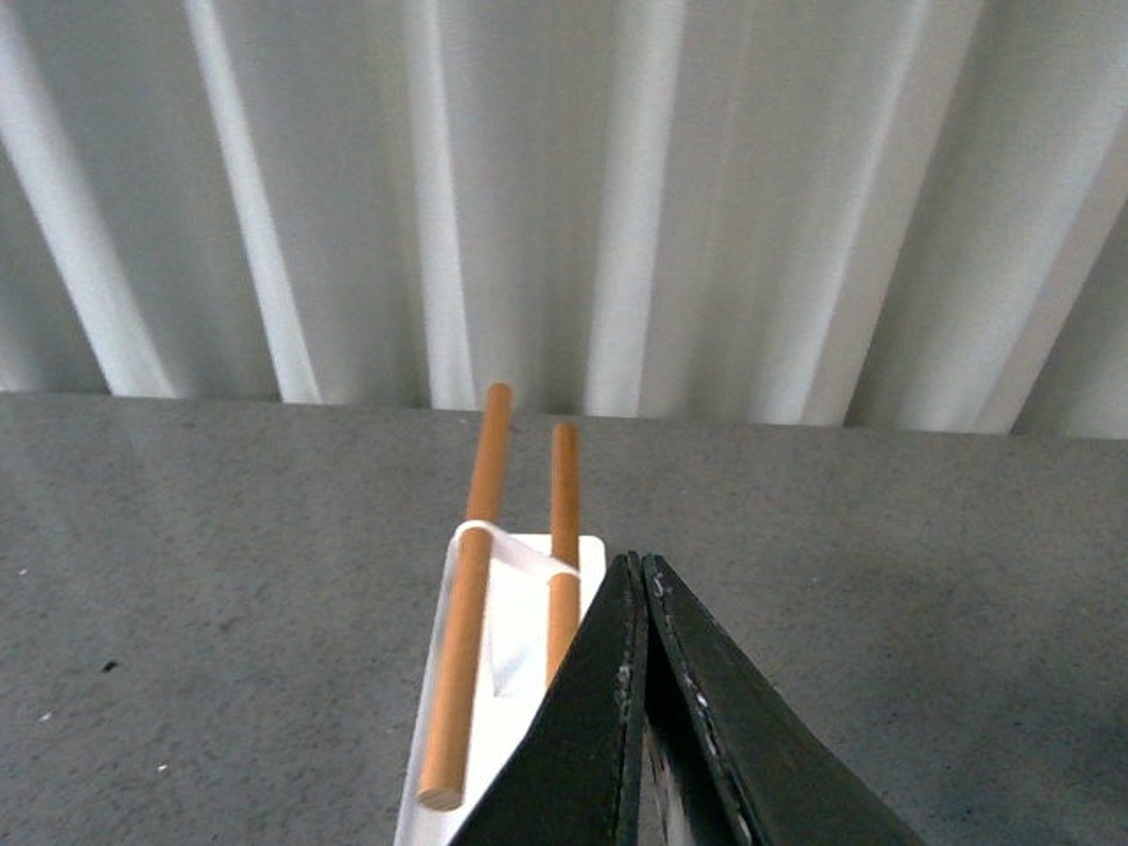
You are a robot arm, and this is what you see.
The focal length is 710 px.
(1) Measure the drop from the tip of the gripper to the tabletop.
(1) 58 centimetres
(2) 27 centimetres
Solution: (2) 27 centimetres
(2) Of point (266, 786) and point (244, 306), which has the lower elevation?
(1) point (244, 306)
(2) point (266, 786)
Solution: (2) point (266, 786)
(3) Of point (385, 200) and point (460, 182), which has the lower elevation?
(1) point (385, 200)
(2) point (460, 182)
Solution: (1) point (385, 200)
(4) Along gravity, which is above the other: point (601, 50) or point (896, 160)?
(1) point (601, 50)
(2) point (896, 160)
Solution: (1) point (601, 50)
